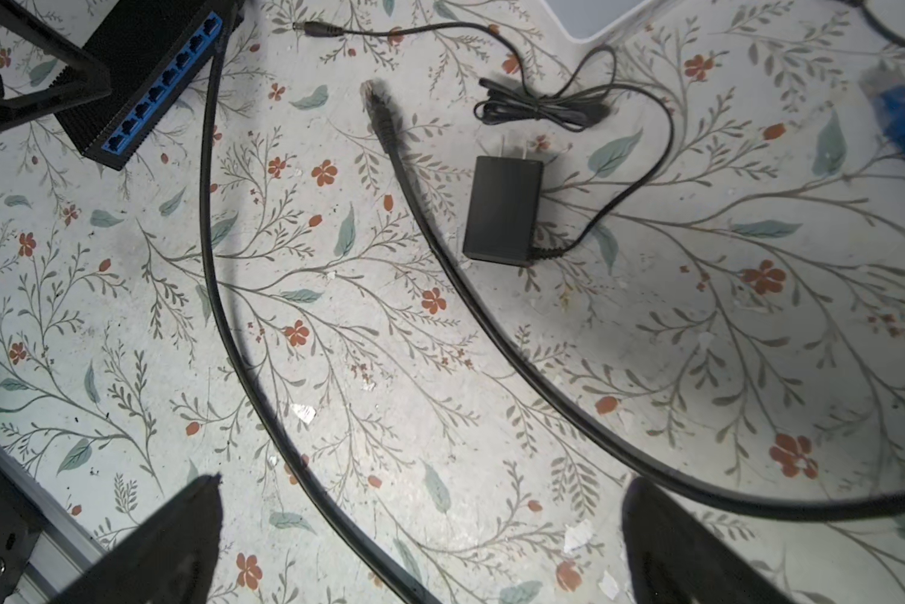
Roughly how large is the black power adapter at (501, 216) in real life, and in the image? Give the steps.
Real size ≈ 5.1 cm
Edges: (496, 262), (509, 158)
Size in pixels = √((509 - 496)² + (262 - 158)²) = 105 px
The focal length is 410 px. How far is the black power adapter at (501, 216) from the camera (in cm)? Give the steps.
Depth = focal length × real size / size in pixels = 410 × 5.1 / 105 = 19.9 cm
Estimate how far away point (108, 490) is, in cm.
27.2
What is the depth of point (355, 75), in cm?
26.4
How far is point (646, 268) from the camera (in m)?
0.208
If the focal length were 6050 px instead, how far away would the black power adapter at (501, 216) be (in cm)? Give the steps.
Depth = focal length × real size / size in pixels = 6050 × 5.1 / 105 = 293.9 cm
